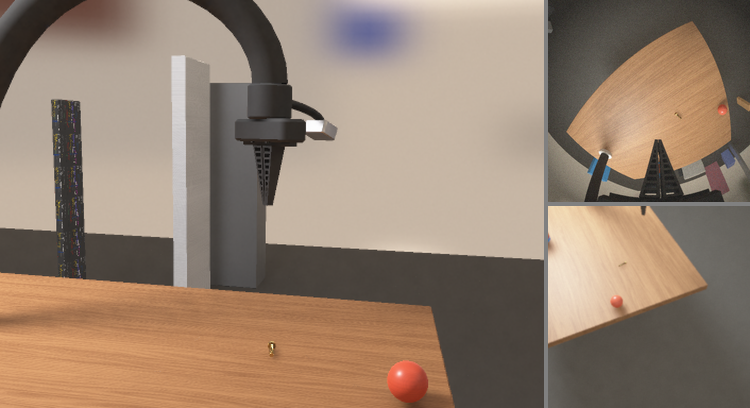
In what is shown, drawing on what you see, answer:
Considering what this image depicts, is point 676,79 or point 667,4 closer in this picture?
point 676,79

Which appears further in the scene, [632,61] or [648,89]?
[648,89]

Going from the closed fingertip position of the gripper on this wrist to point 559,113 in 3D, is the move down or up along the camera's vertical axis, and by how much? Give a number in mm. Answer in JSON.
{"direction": "down", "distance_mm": 237}

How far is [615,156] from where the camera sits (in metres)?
0.487

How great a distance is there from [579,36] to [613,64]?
2.690 feet

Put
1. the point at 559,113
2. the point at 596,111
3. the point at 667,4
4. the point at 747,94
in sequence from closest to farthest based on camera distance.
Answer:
1. the point at 596,111
2. the point at 667,4
3. the point at 747,94
4. the point at 559,113

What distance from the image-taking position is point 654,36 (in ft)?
2.950

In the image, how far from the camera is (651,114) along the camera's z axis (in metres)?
0.348

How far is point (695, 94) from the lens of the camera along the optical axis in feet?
1.011

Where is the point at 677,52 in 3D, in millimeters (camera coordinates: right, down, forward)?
(90, -156, 254)

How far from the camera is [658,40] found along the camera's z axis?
24.2 cm

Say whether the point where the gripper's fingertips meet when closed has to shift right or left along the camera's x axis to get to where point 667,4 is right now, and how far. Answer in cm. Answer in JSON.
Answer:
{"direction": "right", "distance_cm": 19.0}

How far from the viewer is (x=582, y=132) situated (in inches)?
16.64

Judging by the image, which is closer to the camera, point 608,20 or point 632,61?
point 632,61

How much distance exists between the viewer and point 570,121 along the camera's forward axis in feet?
4.945

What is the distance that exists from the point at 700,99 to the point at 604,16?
147.2 cm

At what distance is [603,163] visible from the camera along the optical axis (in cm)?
39.5

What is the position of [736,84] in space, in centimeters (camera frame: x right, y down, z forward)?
(148.4, -27.9, 104.7)

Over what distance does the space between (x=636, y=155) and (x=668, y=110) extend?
34.4 cm

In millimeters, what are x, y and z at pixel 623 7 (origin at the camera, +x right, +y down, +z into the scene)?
(-359, -1219, 713)

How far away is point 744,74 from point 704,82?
1677 millimetres

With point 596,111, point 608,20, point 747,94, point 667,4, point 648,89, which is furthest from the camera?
point 747,94

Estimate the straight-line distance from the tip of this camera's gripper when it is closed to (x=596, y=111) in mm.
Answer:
326

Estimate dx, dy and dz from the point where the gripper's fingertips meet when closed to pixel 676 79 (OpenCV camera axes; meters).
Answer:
(0.077, -0.141, 0.147)

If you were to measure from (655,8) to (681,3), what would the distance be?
373 mm

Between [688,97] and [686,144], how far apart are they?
275 mm

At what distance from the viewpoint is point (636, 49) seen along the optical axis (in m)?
0.971
